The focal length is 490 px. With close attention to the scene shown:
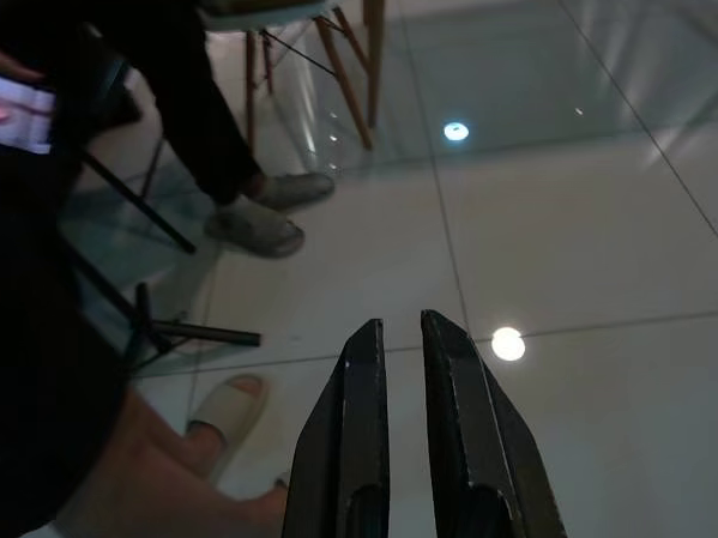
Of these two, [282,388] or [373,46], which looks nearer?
[282,388]

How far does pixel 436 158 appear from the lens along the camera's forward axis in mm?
1249

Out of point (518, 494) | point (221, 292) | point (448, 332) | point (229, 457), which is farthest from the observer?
point (221, 292)

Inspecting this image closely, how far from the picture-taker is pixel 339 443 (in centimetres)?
7.3

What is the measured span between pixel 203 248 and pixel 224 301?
19.3 centimetres

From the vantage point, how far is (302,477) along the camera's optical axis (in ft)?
0.245

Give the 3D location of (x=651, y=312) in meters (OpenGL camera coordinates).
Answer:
(0.541, -0.080, -0.884)

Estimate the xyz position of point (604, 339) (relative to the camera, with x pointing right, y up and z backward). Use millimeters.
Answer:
(445, -128, -868)

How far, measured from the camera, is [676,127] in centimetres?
116.5

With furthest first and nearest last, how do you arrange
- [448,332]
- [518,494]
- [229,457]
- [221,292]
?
[221,292] → [229,457] → [448,332] → [518,494]

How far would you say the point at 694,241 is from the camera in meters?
0.955

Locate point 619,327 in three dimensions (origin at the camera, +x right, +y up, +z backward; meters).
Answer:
(0.476, -0.107, -0.875)

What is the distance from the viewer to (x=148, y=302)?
110.0 cm

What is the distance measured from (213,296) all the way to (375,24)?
77.6cm

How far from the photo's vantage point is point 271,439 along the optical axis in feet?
2.825

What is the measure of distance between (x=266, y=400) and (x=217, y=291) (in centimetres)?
30.6

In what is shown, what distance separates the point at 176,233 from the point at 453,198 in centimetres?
66.0

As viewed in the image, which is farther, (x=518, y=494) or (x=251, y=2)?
(x=251, y=2)

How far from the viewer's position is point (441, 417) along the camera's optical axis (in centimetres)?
7.8

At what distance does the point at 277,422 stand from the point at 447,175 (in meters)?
0.705

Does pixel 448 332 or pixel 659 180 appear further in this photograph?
pixel 659 180

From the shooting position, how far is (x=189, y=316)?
106.7cm

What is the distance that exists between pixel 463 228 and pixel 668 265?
408 mm
